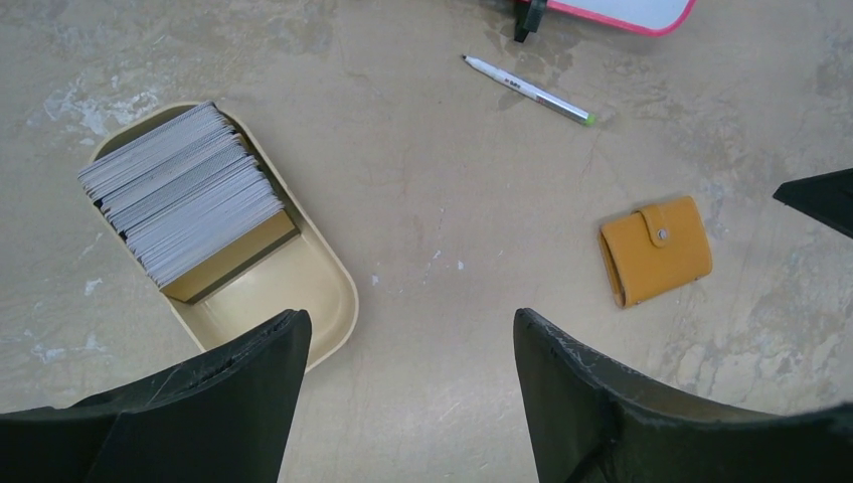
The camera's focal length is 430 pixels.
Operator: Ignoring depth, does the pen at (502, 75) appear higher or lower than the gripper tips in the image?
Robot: The pen at (502, 75) is higher in the image.
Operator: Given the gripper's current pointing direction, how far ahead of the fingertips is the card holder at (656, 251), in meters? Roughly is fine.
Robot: About 0.18 m along the axis.
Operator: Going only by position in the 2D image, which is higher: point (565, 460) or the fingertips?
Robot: In the 2D image, the fingertips appear higher than point (565, 460).
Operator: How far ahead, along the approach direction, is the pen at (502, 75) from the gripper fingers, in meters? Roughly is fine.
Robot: I'd say 0.27 m.
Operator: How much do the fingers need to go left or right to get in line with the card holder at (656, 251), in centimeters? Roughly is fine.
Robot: Should be 21 cm to the right.
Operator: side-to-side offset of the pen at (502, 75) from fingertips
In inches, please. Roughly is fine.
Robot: 3 in to the right.
